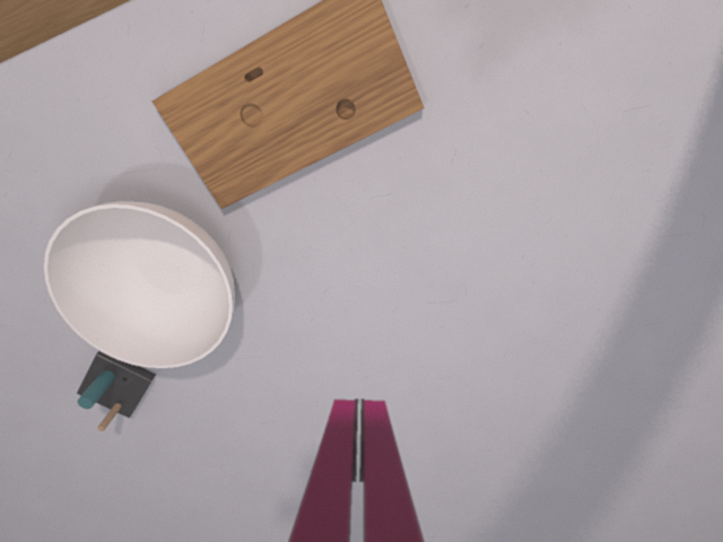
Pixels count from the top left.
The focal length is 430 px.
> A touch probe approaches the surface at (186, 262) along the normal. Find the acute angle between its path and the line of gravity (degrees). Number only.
0
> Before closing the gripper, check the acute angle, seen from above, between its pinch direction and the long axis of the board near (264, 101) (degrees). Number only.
27
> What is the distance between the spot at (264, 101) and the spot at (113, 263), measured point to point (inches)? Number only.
9
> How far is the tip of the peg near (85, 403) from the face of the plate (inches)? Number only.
2
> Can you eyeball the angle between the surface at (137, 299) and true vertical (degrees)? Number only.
52
